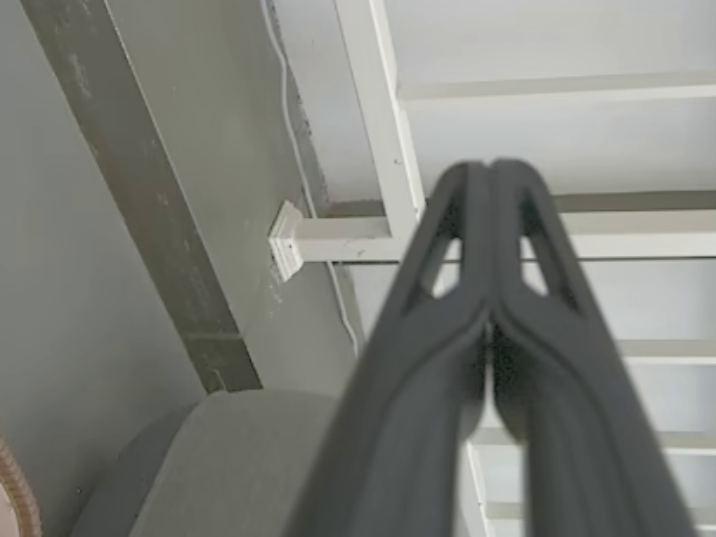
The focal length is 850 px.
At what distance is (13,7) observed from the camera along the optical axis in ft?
2.295

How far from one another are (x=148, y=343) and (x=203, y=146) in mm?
213

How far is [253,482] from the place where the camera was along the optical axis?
0.709 meters

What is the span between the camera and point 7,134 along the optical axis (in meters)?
0.707

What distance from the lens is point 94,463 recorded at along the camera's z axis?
0.829m

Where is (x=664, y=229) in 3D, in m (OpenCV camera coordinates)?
(0.342, -0.042, 0.924)

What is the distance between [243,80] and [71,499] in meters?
0.445

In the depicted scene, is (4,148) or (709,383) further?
(709,383)

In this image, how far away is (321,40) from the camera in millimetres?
1082

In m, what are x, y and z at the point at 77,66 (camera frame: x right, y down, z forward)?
(-0.242, -0.176, 0.744)

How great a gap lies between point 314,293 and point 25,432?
48.2 cm

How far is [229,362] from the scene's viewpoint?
0.987 metres

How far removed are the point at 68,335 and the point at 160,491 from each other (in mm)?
169

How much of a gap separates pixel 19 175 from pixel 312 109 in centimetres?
50.4

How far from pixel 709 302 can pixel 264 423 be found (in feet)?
2.393

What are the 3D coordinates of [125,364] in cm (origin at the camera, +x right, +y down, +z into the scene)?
(-22.5, 9.0, 88.0)

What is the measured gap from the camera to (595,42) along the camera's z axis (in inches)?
40.67

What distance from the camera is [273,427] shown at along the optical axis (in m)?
0.752

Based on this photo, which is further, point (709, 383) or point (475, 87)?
point (709, 383)

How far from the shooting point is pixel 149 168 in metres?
0.810
